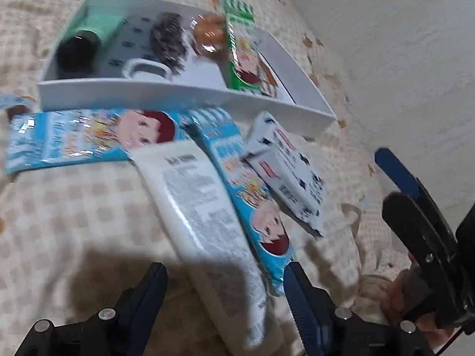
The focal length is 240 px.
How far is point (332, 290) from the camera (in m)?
0.182
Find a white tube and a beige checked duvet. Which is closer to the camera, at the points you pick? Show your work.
White tube: pixel (185, 185), depth ≈ 12.5 cm
Beige checked duvet: pixel (52, 244), depth ≈ 9.5 cm
Compare the depths: 9.5 < 12.5
Answer: beige checked duvet
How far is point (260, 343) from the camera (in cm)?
11.5
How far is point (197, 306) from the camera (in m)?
0.125
